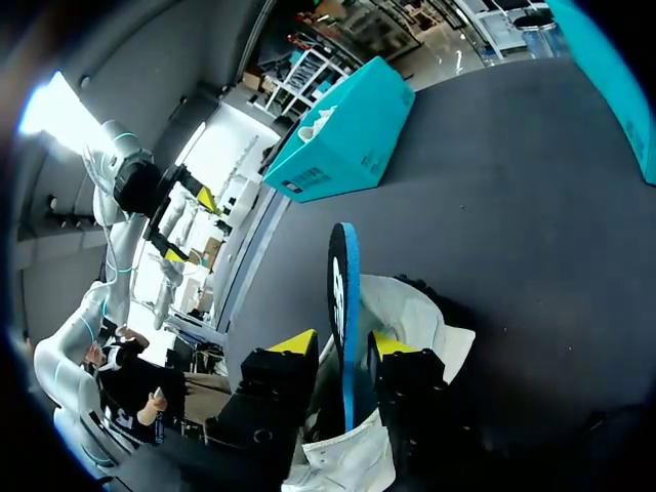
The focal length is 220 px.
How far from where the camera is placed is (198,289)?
11.850 feet

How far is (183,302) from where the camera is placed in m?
3.420

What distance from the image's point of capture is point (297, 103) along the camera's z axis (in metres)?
3.525

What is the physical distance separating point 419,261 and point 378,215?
11.9cm

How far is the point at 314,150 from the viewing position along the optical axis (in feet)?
1.059

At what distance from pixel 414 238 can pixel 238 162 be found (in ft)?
12.968

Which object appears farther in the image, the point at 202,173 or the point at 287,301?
the point at 202,173

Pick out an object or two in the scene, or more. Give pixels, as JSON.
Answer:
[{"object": "insole", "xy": [343, 278]}, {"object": "shoe", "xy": [415, 323]}]

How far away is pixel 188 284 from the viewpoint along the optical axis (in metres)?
3.495

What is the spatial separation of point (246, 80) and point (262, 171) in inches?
85.99

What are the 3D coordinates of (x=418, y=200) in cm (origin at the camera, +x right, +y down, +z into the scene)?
(10.1, -7.0, 27.5)

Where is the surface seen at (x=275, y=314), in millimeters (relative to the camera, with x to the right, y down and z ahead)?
(-160, 143, 467)

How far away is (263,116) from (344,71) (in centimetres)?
240.4

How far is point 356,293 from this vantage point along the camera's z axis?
9.8 centimetres

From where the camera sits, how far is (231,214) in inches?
70.87

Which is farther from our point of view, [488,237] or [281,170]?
[281,170]

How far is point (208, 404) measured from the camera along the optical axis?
32.17 inches

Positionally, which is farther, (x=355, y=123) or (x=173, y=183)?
(x=355, y=123)
